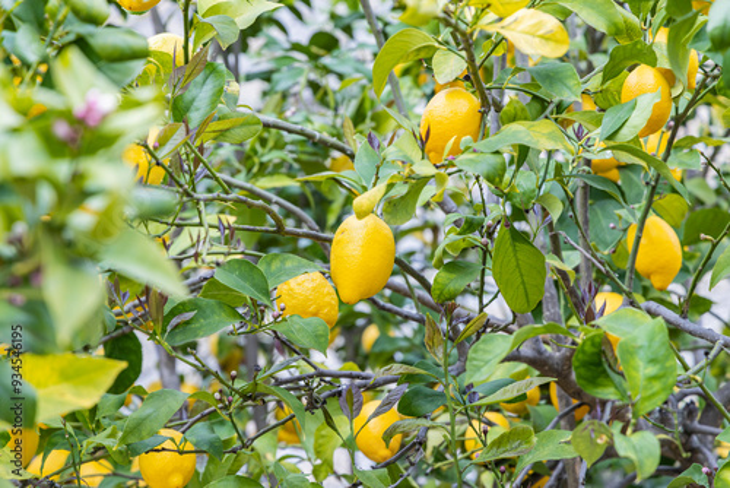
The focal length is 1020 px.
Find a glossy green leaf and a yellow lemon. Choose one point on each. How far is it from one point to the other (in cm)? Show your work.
Glossy green leaf: at (648, 366), depth ≈ 83.0 cm
Yellow lemon: at (361, 257), depth ≈ 107.0 cm
Gap across the image ≈ 24.9 cm
Depth gap = 107.0 - 83.0 = 24.0 cm
Distance = sqrt(gap across the image^2 + depth gap^2) = sqrt(24.9^2 + 24.0^2) = 34.6 cm
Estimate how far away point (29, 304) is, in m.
0.649
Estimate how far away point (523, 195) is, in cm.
104.5
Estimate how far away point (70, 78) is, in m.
0.645
